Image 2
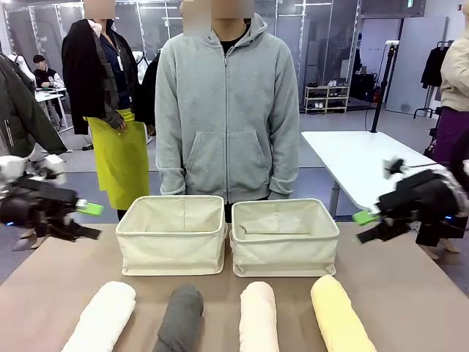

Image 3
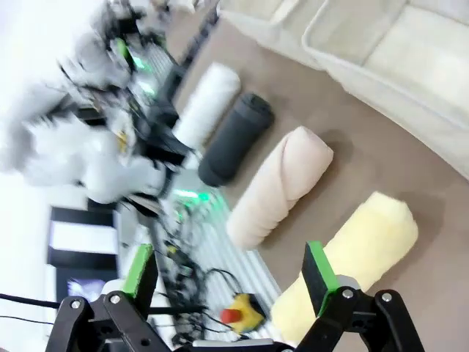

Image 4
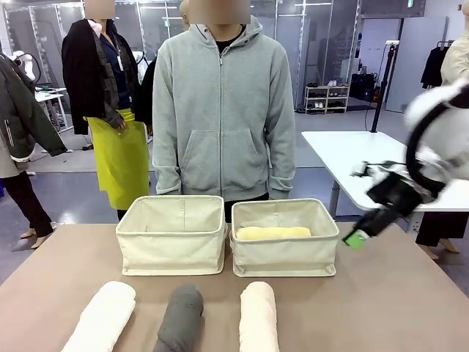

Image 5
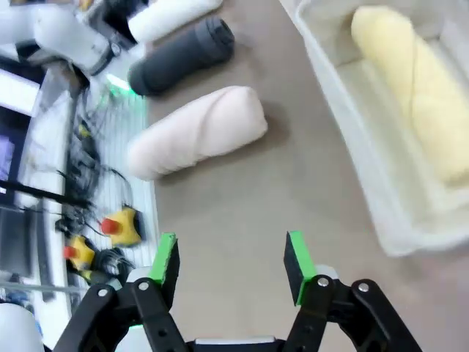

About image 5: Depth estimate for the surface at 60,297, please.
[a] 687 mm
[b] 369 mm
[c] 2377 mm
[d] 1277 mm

a

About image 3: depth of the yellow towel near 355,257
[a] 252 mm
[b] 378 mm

a

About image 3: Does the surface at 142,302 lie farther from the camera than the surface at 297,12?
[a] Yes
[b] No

b

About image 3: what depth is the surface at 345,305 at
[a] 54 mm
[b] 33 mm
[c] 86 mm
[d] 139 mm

c

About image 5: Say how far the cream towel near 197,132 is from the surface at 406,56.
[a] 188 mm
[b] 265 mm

b

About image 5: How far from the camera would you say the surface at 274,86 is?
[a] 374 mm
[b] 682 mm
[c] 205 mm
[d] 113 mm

a

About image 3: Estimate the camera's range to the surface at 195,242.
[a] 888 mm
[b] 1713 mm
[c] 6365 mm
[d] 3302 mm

a

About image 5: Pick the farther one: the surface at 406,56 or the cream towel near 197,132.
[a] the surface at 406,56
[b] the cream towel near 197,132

b

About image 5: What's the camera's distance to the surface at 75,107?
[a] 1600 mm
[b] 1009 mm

b

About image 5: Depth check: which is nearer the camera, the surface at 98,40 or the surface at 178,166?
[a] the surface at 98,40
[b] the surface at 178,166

b

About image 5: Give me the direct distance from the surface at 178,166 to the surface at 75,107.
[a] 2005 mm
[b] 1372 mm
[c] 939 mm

c

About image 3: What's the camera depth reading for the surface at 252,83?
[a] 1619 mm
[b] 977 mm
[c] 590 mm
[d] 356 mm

c

